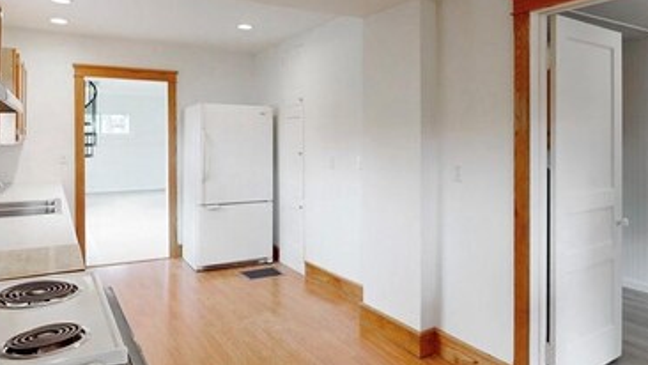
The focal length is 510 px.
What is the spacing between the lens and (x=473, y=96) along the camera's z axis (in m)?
2.85

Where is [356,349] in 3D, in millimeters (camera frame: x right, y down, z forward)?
(222, 1070, 3409)

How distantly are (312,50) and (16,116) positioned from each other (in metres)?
2.55

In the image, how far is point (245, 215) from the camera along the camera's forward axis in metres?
5.47

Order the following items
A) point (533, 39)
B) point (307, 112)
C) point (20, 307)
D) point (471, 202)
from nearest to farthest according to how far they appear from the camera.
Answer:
1. point (20, 307)
2. point (533, 39)
3. point (471, 202)
4. point (307, 112)

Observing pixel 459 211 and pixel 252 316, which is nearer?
pixel 459 211

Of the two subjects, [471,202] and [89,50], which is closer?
[471,202]

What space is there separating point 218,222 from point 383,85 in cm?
267

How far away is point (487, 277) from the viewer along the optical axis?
9.40 feet

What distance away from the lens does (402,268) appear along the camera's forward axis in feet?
10.8

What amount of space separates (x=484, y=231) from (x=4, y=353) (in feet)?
7.55

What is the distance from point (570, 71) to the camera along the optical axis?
103 inches

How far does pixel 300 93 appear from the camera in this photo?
5.17 meters

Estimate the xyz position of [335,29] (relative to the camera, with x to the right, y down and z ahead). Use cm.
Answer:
(11, -140, 453)

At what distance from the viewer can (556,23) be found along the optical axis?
99.0 inches

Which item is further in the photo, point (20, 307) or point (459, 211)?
point (459, 211)

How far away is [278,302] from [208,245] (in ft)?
4.12

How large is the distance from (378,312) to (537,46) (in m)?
2.00

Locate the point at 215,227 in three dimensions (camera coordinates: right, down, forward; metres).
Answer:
(-1.10, 0.44, 5.32)

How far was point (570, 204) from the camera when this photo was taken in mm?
2711

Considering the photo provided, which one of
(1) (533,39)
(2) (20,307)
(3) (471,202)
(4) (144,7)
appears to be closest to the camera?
(2) (20,307)

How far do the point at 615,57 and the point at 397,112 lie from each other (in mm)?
1340

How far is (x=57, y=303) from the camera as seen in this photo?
5.41ft
